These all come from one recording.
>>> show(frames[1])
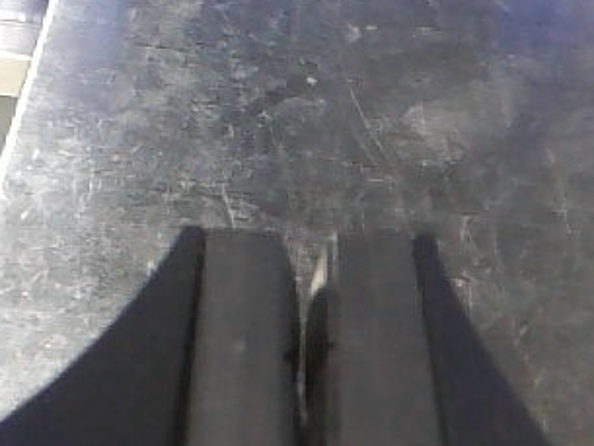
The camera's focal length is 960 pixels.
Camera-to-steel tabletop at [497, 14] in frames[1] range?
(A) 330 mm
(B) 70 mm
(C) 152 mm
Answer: (A)
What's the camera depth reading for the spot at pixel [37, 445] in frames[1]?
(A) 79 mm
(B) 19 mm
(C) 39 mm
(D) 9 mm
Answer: (A)
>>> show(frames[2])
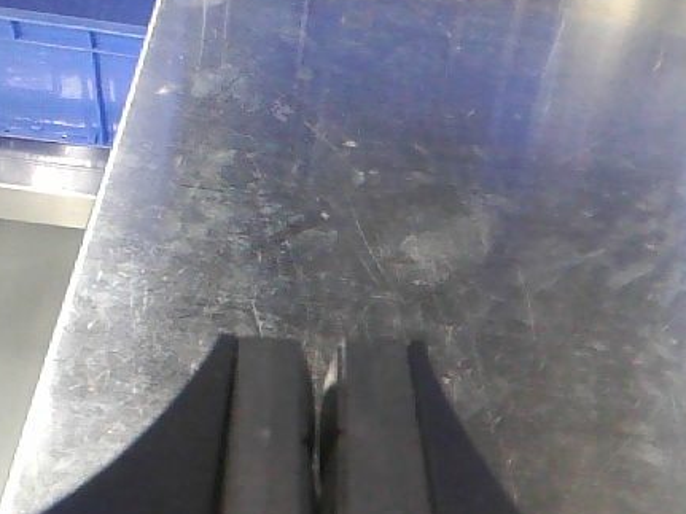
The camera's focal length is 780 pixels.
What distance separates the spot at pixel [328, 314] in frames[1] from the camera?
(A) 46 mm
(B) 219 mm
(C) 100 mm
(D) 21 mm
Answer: (C)
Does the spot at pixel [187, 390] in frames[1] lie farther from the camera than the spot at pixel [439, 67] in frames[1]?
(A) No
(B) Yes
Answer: (A)
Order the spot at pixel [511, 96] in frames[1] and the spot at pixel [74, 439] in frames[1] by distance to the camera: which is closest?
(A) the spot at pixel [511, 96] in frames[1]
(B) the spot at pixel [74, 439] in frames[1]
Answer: (B)
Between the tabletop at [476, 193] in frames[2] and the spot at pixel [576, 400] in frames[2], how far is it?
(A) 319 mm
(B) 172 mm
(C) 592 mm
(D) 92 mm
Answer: (D)
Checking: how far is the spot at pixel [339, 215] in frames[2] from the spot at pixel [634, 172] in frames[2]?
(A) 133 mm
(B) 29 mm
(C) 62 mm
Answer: (A)
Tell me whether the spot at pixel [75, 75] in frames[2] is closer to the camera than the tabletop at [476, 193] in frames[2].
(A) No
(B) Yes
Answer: (A)
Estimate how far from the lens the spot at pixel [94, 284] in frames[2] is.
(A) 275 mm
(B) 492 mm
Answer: (A)
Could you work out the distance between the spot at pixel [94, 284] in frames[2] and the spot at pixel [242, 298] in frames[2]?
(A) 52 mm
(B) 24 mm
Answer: (A)
